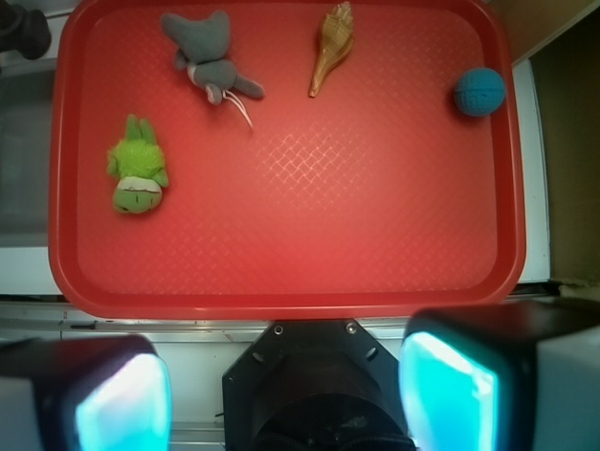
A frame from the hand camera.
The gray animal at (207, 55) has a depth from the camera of 249 millimeters.
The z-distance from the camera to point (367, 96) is 282 millimeters.
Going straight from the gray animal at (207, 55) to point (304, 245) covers 176 millimeters.
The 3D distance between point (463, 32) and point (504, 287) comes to 241 millimeters.
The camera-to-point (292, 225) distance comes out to 271 millimeters.
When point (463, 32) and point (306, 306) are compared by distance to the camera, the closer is point (306, 306).
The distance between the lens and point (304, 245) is 270 millimeters.
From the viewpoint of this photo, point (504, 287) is 264 millimeters away.
